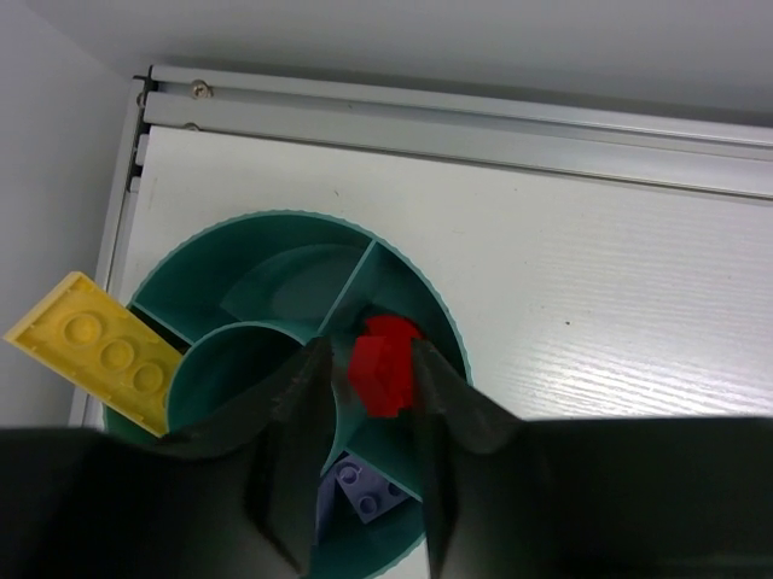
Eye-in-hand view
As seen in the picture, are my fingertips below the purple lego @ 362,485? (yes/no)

No.

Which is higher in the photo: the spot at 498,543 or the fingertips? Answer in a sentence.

The fingertips are higher in the photo.

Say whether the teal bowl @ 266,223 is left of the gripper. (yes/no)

Yes.

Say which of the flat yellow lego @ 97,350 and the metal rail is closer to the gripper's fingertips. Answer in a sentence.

I'd say the flat yellow lego.

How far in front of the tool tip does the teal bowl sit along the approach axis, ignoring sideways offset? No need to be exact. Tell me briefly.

About 7 cm.

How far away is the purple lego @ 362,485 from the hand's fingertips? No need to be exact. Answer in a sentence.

The gap is 10 cm.

